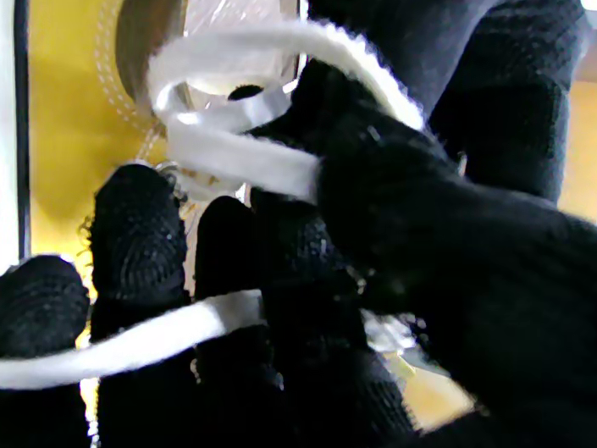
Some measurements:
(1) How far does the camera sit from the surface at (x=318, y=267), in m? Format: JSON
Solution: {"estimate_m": 0.110}
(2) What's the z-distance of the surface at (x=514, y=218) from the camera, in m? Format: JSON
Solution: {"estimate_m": 0.067}
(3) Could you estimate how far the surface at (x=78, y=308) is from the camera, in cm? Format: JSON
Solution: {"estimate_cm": 9.1}
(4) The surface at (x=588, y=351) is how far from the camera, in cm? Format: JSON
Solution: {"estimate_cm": 5.7}
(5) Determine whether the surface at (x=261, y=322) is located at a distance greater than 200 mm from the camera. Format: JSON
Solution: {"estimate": false}
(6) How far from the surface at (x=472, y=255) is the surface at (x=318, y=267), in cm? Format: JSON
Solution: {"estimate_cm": 4.7}
